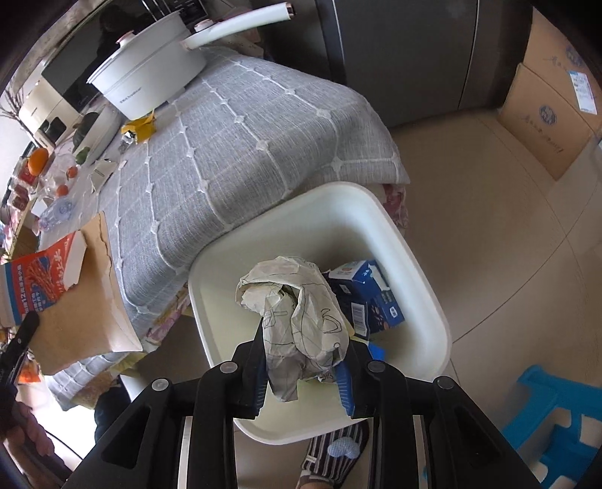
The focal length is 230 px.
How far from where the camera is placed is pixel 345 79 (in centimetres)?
34.3

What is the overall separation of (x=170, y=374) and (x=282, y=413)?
43.7cm

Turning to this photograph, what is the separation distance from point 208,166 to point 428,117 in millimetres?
636

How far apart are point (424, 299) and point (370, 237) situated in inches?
4.15

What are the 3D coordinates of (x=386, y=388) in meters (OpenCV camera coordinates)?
(0.027, 0.040, 0.063)

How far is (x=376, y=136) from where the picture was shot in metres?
0.214

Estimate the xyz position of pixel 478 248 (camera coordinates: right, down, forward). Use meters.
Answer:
(0.407, -0.037, 0.421)

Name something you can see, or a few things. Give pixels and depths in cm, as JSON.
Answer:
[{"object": "white bin", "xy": [425, 301], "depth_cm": 18.6}, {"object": "blue carton", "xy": [373, 297], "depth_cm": 28.5}]

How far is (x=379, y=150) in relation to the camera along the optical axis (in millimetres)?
223

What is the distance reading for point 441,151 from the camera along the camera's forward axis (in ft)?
1.657

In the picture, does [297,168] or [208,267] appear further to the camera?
[208,267]

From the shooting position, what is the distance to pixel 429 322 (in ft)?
0.633

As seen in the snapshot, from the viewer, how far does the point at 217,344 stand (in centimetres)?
22.2

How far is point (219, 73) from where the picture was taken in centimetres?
30.3

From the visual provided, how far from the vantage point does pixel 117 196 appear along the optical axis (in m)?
0.260

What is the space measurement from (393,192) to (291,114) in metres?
0.213

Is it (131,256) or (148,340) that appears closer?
(131,256)

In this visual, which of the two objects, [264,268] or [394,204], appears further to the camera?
[394,204]
